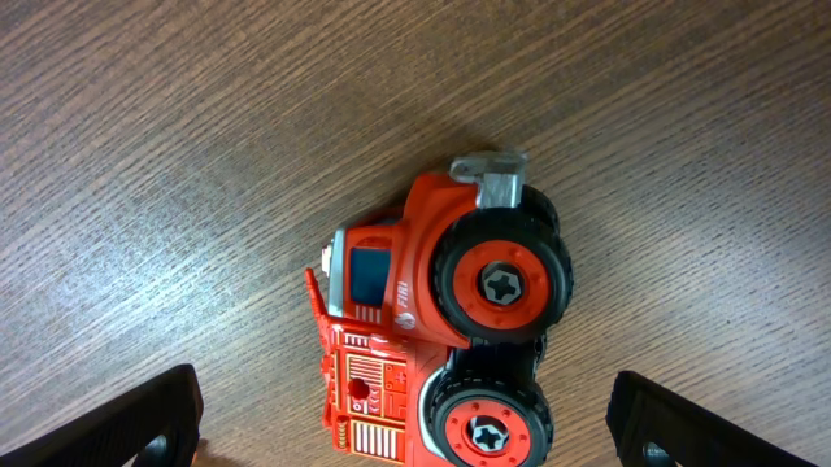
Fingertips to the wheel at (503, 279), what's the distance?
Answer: 32 mm.
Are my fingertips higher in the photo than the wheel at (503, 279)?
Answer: No.
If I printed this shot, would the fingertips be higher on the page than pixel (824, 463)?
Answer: Yes.
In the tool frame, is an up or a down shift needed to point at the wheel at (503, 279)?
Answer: Up.
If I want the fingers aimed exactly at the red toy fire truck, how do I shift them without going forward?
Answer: 9 mm right, 21 mm up.
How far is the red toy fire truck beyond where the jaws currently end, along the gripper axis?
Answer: 18 mm.
